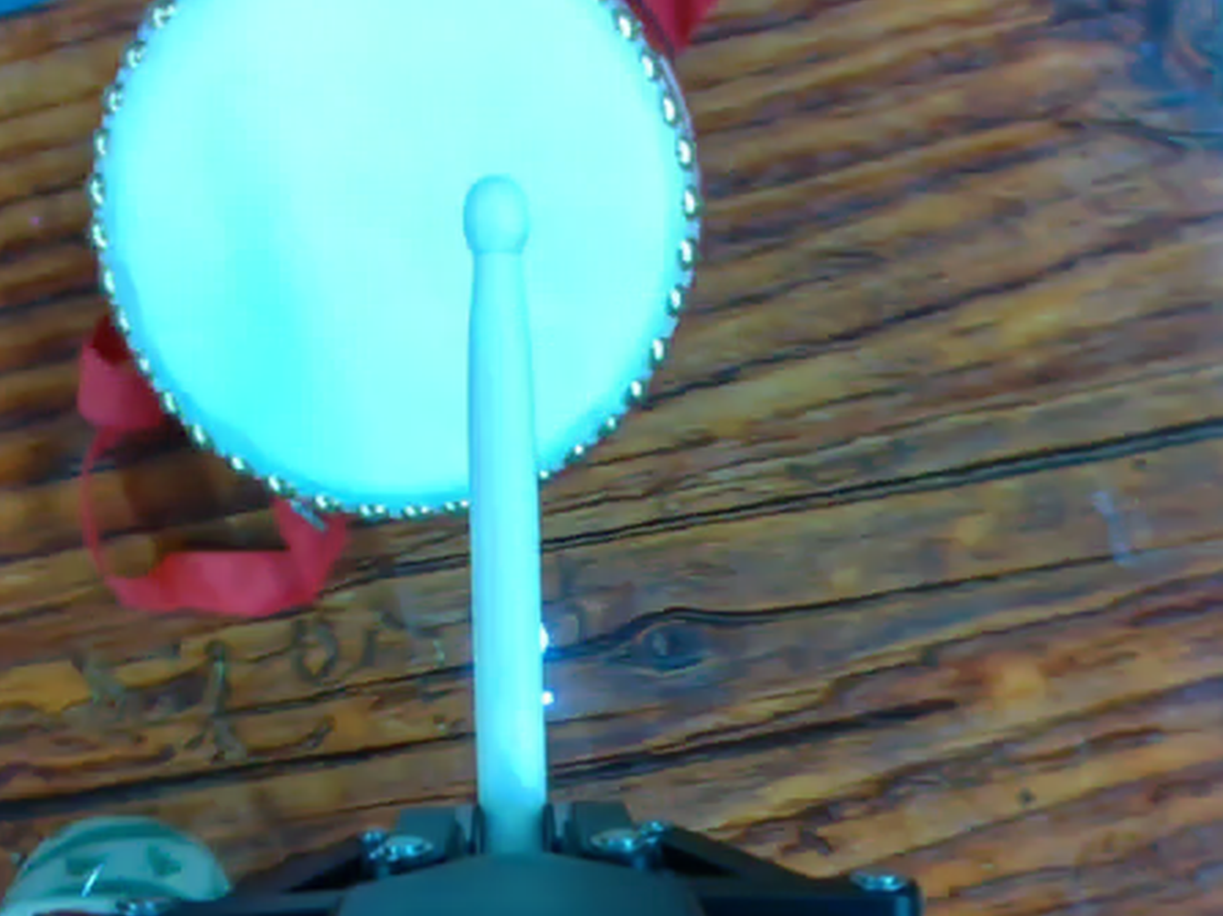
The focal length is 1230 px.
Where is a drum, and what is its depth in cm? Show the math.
Location: (311, 122)
Edges: (100, 257), (695, 257)
Size in the image = 695 - 100 = 595 px
True size: about 16.5 cm
Depth = focal length * true size / size in the image = 1230 * 16.5 / 595 = 34.1 cm
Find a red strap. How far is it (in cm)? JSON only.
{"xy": [245, 585], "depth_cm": 46.9}
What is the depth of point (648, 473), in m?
0.473
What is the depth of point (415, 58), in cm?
32.7
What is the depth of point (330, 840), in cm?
50.7
